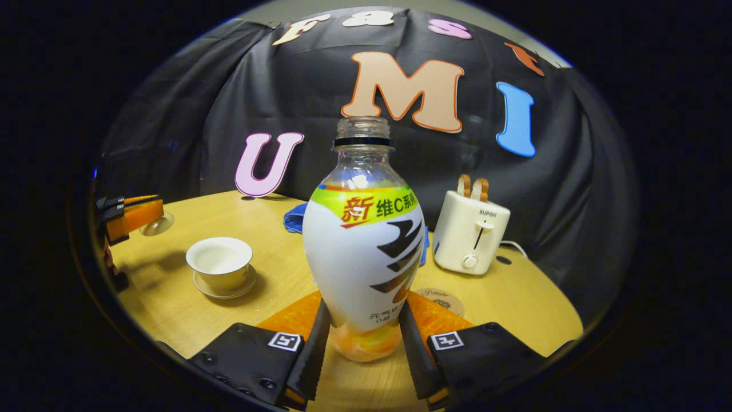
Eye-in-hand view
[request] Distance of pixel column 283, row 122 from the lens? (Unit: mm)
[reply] About 636 mm.
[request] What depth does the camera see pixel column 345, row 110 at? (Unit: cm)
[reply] I'd say 52.1 cm.
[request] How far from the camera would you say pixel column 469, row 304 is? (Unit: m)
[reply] 0.240 m.
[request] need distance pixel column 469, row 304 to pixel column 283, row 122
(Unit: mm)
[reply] Best guess: 890 mm.
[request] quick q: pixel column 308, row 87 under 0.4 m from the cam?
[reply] no
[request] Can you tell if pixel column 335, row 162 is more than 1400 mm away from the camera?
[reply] no
